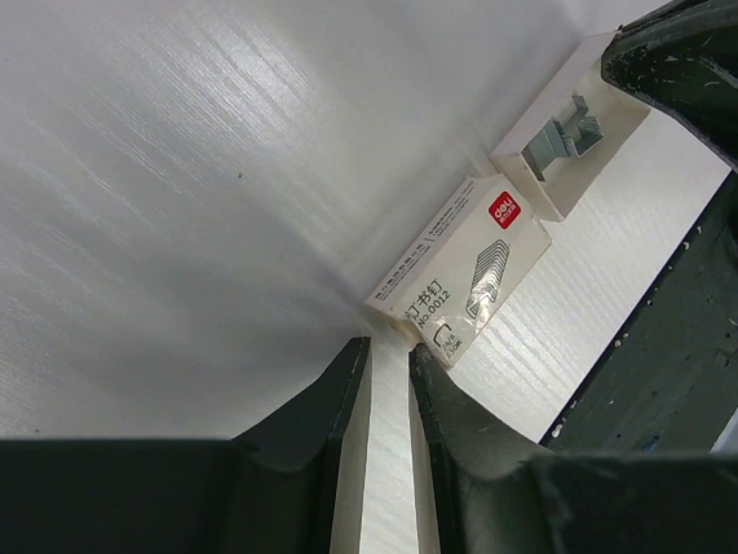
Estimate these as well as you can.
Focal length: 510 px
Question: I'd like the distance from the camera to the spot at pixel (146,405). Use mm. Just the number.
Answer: 126

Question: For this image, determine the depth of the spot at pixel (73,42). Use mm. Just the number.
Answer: 104

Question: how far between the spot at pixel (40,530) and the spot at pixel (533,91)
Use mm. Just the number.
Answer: 168

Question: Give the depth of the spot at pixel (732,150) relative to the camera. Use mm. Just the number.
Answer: 138

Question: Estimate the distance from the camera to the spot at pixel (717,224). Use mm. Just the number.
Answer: 228

